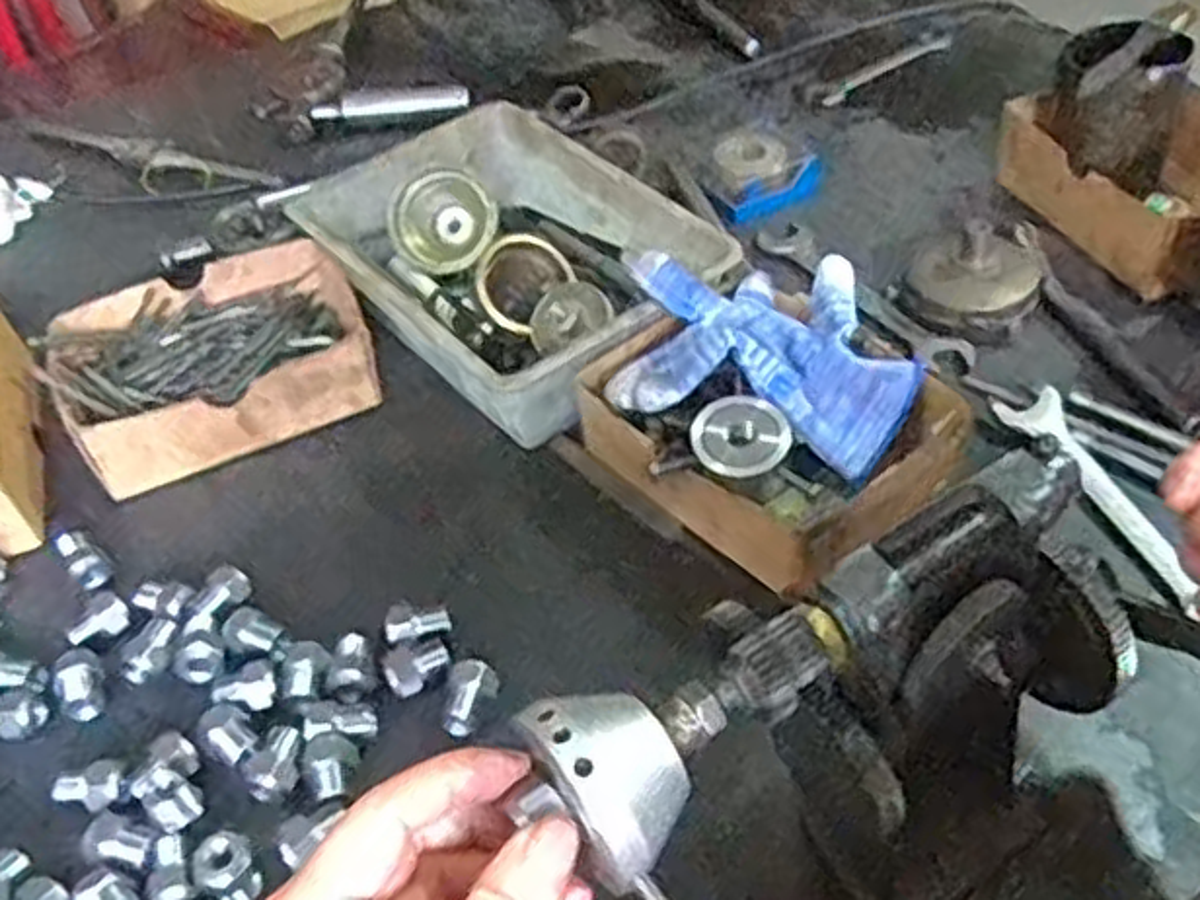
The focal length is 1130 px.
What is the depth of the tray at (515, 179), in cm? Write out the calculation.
Edge pixels: (329, 175), (570, 428)
Physical span ≈ 21.4 cm
Span in pixels = √((570 - 329)² + (428 - 175)²) = 349 px
Depth = focal length × physical span / span in pixels = 1130 × 21.4 / 349 = 69.3 cm
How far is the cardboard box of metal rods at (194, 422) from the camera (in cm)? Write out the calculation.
Edge pixels: (59, 417), (359, 305)
Physical span ≈ 19.0 cm
Span in pixels = √((359 - 59)² + (417 - 305)²) = 320 px
Depth = focal length × physical span / span in pixels = 1130 × 19.0 / 320 = 67.1 cm
